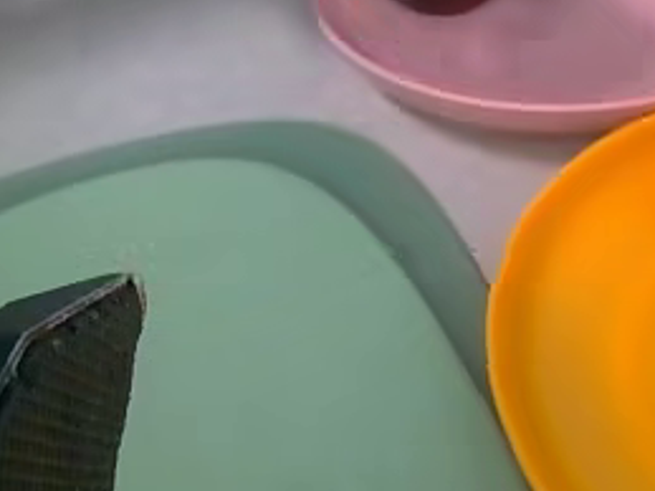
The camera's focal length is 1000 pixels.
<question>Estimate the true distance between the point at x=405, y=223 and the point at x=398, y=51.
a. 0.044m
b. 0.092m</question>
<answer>b</answer>
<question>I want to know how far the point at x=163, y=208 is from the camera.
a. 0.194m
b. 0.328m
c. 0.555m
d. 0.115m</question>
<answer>b</answer>
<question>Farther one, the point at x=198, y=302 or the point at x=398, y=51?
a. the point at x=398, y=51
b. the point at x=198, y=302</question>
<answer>a</answer>
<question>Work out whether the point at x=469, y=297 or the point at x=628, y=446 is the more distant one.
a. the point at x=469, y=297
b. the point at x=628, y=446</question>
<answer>a</answer>
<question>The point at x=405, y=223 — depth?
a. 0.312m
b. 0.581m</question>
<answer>a</answer>
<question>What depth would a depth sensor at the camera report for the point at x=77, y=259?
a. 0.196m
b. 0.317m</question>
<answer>b</answer>
